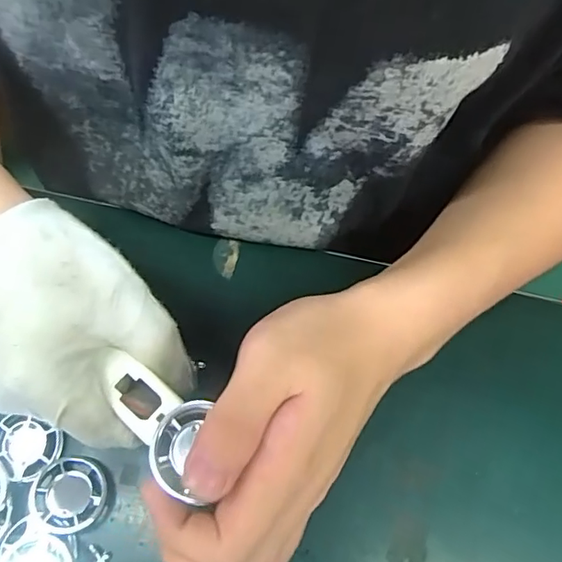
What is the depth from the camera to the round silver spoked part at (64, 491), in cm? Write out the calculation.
Edge pixels: (28, 494), (109, 494)
Physical span across the view ≈ 4.3 cm
Apparent span = 109 − 28 = 81 px
Focal length ≈ 520 px
Distance = focal length × physical span / apparent span = 520 × 4.3 / 81 = 27.6 cm
